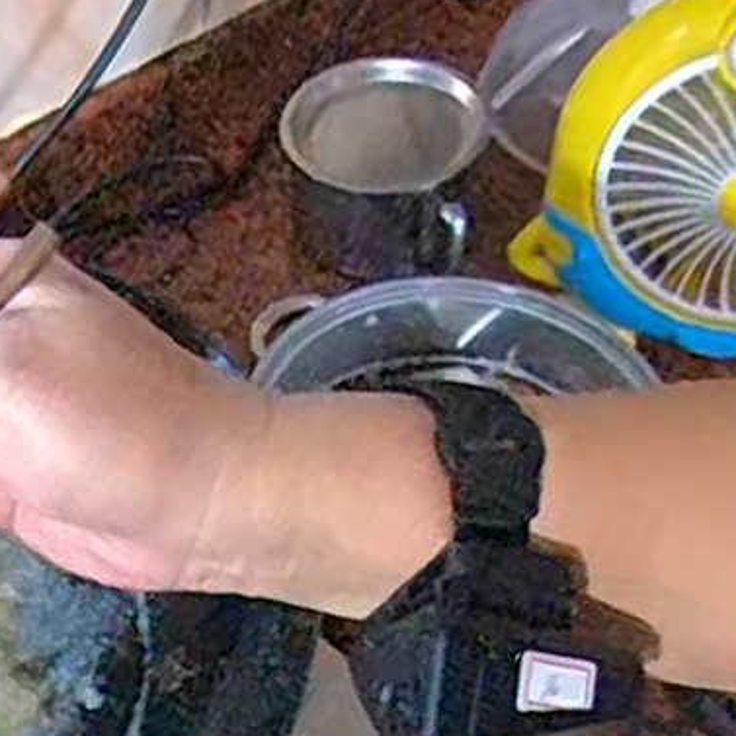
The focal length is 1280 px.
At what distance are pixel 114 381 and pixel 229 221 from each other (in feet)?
2.351

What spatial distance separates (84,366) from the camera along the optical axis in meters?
0.280

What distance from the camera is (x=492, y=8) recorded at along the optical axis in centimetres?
129.6

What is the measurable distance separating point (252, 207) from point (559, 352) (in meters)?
0.285

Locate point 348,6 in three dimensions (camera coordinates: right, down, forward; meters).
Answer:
(-0.018, -0.317, 1.136)

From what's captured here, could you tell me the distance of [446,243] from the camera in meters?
0.931

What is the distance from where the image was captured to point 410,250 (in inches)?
37.35

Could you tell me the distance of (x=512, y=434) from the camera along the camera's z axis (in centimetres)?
32.2

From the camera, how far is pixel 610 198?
0.844 metres

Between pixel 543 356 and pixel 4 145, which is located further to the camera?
pixel 4 145

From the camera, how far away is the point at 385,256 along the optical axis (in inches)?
37.86

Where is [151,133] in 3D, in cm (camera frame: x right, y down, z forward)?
(-17.1, -18.5, 100.9)

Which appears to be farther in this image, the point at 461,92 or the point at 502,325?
the point at 461,92

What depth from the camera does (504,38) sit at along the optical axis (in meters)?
1.196

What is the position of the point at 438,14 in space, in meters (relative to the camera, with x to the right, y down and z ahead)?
(0.070, -0.355, 1.303)

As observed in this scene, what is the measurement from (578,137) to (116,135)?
0.362 meters

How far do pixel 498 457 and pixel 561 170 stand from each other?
22.06 inches

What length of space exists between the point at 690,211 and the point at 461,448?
1.837 ft

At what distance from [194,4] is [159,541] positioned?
0.832 m

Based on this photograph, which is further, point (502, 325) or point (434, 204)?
point (434, 204)

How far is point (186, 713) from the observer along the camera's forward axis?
0.545 metres
